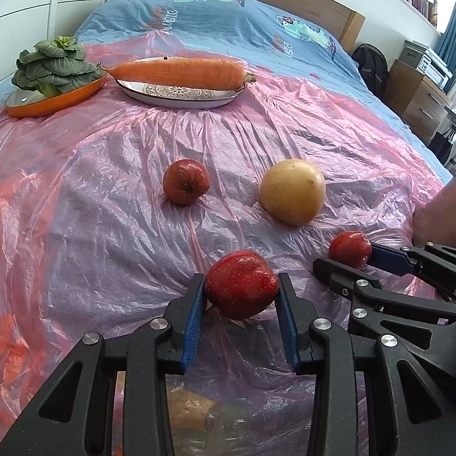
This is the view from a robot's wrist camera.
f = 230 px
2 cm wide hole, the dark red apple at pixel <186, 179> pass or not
no
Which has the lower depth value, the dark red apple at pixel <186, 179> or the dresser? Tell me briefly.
Looks like the dark red apple.
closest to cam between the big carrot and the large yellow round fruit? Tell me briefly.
The large yellow round fruit, it seems.
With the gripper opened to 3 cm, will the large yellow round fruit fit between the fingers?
no
